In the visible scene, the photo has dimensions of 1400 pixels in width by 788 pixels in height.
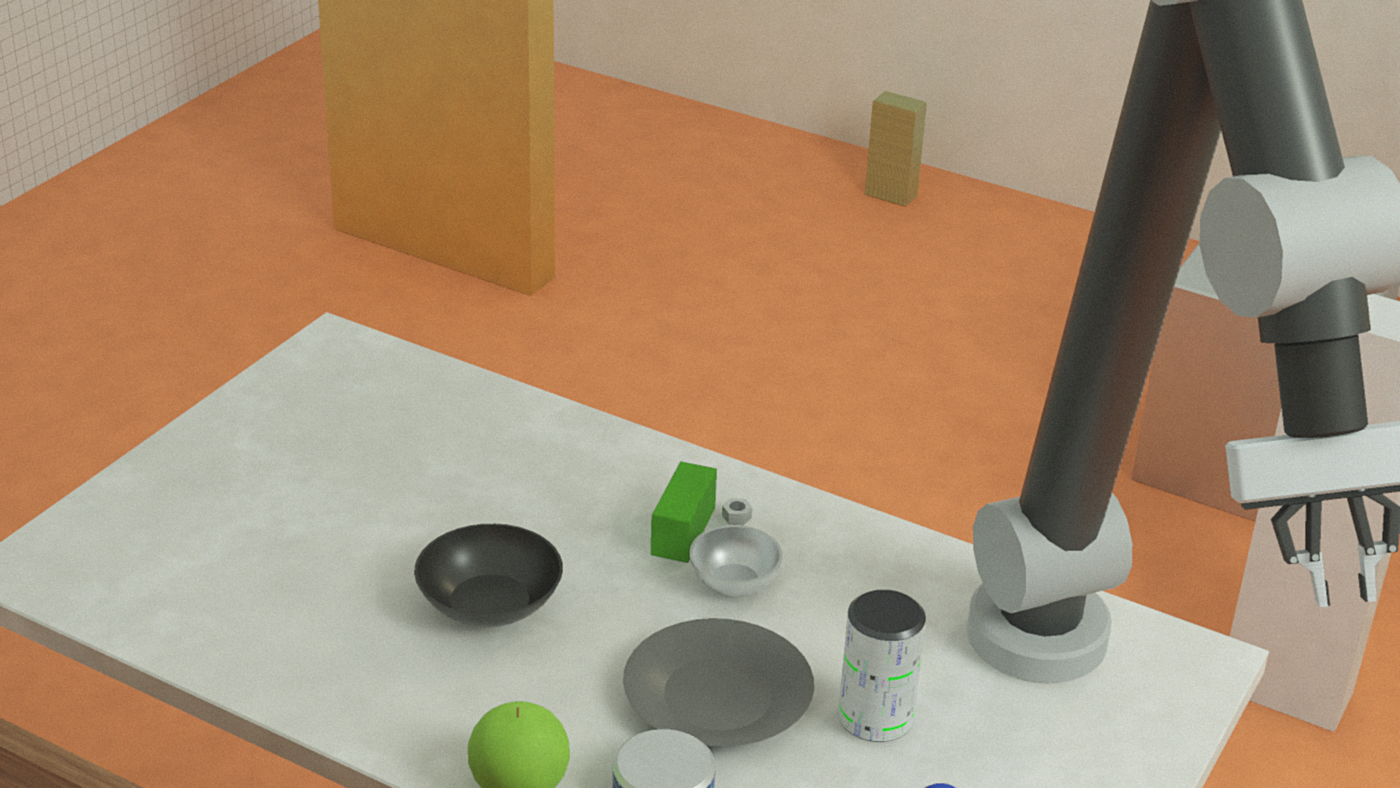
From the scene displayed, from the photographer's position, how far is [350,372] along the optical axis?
2280 mm

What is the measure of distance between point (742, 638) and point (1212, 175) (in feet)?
8.547

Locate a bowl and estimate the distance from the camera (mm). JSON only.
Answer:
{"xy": [735, 559], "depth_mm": 2024}

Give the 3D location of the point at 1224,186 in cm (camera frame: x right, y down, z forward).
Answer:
(36.1, -14.3, 146.2)

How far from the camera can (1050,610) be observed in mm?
1885

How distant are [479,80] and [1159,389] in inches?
52.52

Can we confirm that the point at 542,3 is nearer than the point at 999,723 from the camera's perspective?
No

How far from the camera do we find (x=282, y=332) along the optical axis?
12.856ft

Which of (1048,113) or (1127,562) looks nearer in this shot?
(1127,562)

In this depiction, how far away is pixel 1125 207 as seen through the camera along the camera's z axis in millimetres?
1610

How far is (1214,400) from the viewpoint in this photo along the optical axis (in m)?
3.461

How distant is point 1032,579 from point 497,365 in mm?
2130

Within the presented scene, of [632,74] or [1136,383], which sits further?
[632,74]

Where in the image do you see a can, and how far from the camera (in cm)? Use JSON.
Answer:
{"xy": [881, 665], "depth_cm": 177.8}

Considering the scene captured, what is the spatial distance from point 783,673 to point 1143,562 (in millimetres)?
1679

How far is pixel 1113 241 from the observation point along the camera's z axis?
1633mm

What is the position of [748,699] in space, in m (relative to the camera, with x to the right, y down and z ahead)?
(0.043, 0.268, 1.865)

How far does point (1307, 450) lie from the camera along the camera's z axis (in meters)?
1.473

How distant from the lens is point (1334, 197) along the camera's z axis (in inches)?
56.44
